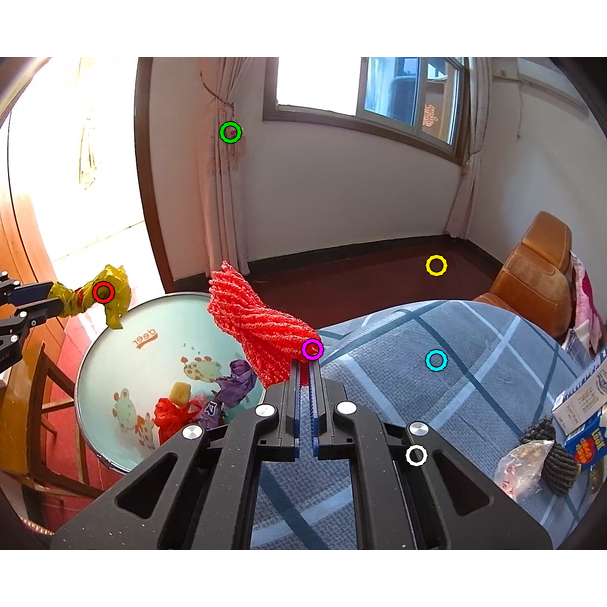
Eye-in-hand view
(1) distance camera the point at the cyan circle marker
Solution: About 7.9 inches from the camera.
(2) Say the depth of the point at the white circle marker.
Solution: Around 2.1 inches.
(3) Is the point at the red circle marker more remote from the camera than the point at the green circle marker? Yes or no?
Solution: no
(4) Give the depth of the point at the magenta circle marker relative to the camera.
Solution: About 4.6 inches from the camera.
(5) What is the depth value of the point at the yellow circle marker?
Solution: Somewhere near 67.5 inches.
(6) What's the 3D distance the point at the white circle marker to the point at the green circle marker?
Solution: About 38.8 inches.
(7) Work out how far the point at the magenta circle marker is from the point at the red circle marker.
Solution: It comes to 7.0 inches.
